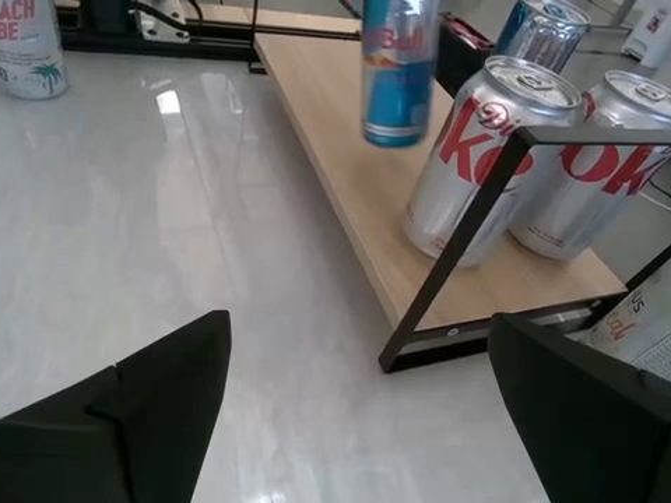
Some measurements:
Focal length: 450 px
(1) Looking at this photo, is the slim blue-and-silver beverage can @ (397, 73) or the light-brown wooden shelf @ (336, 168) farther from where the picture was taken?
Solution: light-brown wooden shelf
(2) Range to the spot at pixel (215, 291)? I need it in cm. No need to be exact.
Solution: 32
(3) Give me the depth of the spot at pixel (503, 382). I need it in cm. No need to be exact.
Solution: 10
